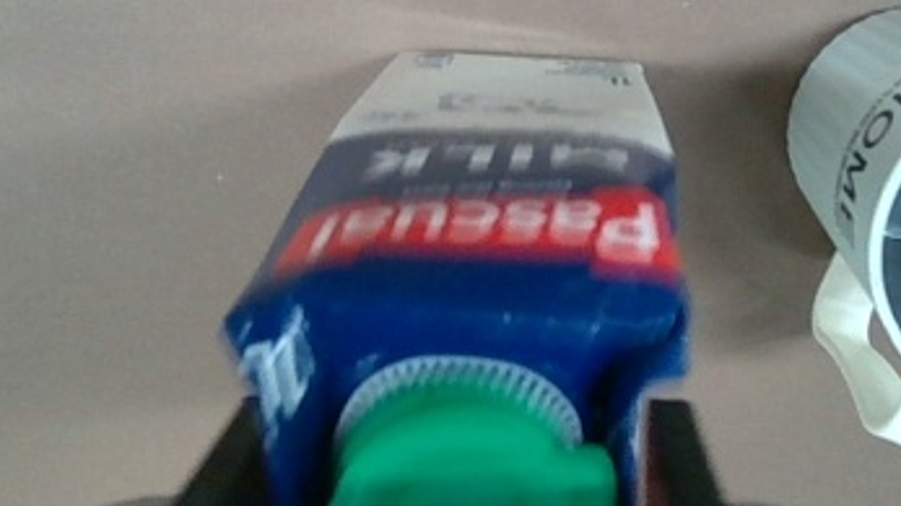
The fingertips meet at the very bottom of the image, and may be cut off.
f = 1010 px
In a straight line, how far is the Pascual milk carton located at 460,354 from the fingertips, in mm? 45
